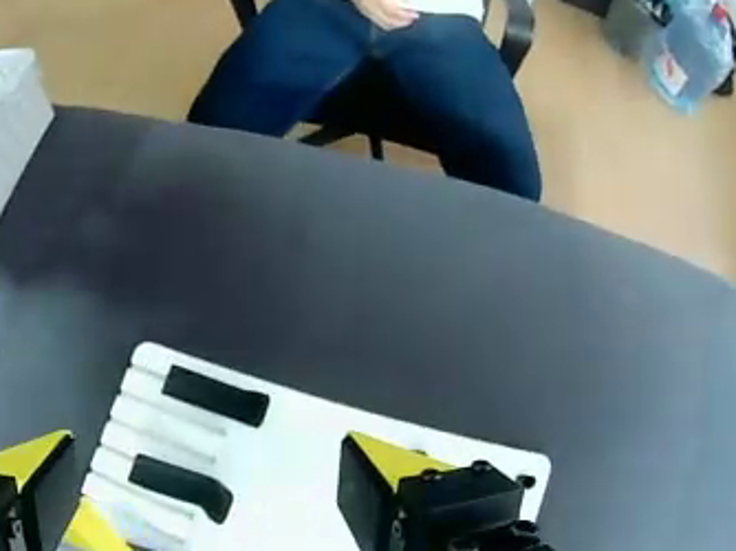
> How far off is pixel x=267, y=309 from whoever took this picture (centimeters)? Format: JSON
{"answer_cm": 31.3}
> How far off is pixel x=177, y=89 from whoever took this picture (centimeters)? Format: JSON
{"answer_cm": 130.8}
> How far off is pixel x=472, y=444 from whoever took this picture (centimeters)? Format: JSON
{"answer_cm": 28.8}
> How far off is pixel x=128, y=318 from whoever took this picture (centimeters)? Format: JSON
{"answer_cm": 29.9}
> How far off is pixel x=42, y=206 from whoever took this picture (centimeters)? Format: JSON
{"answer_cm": 32.2}
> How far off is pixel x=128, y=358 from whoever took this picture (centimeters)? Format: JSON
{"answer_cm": 29.0}
